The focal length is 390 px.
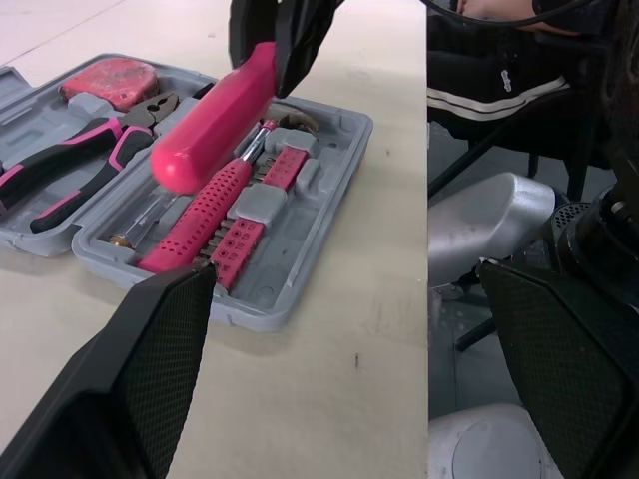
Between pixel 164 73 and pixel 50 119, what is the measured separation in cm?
9.4

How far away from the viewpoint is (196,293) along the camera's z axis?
0.087m

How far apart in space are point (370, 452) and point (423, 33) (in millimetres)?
467

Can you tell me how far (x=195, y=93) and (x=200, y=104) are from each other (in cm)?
17.4

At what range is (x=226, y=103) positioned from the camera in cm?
15.4

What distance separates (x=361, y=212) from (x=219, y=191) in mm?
83

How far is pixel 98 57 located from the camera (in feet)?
1.067

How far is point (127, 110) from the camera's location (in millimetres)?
284

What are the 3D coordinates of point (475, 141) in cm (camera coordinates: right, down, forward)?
(40.3, -25.4, 99.8)

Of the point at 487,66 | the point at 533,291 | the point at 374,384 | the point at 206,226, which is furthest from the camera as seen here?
the point at 487,66

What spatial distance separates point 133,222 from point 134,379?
16.2 cm

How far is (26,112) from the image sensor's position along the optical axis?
0.267m

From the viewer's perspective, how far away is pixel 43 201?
0.709 ft

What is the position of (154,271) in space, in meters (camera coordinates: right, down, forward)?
(-0.078, 0.015, 0.182)

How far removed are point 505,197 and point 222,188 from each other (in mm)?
280

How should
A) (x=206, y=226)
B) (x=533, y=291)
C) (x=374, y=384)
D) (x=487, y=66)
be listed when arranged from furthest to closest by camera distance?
(x=487, y=66)
(x=206, y=226)
(x=374, y=384)
(x=533, y=291)

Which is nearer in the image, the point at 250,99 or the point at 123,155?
the point at 250,99

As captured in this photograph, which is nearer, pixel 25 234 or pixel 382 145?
pixel 25 234

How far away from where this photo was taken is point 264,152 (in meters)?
0.254

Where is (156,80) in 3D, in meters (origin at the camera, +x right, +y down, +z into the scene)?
(-0.131, -0.128, 0.309)

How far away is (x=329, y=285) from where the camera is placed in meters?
0.192

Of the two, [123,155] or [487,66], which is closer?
[123,155]

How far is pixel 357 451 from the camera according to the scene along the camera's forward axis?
0.145 meters
